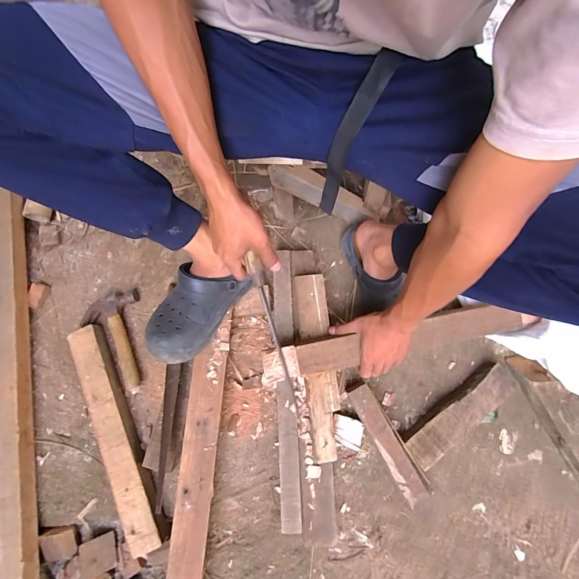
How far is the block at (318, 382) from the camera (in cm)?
61.3
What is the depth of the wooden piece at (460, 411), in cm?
62.1
